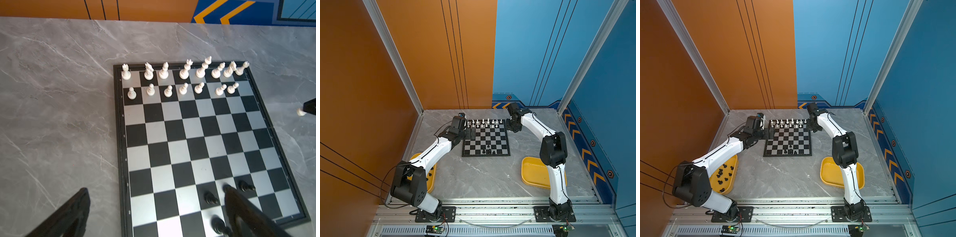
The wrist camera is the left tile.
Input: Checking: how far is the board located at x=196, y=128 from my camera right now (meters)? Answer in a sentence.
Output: The board located at x=196, y=128 lies at roughly 0.263 meters from the camera.
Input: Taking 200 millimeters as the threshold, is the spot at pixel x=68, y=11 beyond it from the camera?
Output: Yep.
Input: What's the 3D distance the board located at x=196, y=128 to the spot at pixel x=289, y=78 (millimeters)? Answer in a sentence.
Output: The straight-line distance between the board located at x=196, y=128 and the spot at pixel x=289, y=78 is 325 millimeters.
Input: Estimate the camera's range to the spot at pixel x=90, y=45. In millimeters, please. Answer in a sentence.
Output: In this image, the depth of the spot at pixel x=90, y=45 is roughly 313 millimeters.
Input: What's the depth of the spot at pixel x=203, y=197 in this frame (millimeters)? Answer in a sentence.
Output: The spot at pixel x=203, y=197 is at a depth of 227 millimeters.
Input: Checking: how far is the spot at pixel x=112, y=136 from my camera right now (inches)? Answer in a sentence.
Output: From the viewpoint of this photo, the spot at pixel x=112, y=136 is 10.1 inches away.
